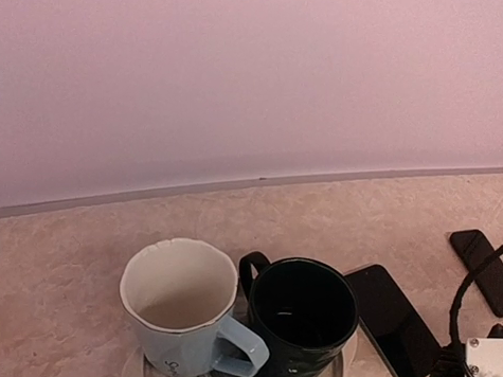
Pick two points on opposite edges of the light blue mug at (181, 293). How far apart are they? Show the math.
Physical size ≈ 10.8 cm
Edges: (161, 242), (212, 368)
Apparent size = √((212 − 161)² + (368 − 242)²) = 136 px
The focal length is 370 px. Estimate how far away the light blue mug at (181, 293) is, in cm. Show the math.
Depth = focal length × physical size / apparent size = 370 × 10.8 / 136 = 29.4 cm
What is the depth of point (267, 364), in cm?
29.5
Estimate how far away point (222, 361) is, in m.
0.284
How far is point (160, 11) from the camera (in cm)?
35.4
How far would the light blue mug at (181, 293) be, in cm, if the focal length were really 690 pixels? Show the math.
Depth = focal length × physical size / apparent size = 690 × 10.8 / 136 = 54.8 cm
